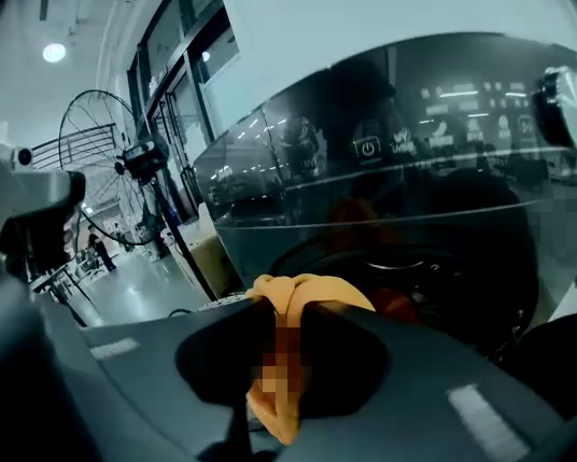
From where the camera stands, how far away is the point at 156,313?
1.230 metres

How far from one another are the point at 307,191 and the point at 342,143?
0.054 meters

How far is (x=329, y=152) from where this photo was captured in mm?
119

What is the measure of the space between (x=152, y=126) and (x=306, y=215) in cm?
346.6

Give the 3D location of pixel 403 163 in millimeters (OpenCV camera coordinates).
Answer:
(81, -47, 94)

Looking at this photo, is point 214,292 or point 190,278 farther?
point 190,278

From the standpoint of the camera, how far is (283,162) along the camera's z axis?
150 mm

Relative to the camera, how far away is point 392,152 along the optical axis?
9.5 centimetres

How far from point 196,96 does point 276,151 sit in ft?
6.610

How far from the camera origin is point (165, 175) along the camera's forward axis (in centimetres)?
230.4

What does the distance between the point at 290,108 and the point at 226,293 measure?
49.21 inches

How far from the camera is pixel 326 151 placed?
120 millimetres

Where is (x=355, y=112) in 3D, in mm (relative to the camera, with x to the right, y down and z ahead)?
(49, -85, 95)

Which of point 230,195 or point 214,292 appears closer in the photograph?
point 230,195

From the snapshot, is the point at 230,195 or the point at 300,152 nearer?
the point at 300,152

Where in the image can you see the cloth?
(304, 294)

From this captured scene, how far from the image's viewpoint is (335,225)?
0.489 ft

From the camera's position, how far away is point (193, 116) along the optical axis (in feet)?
5.009
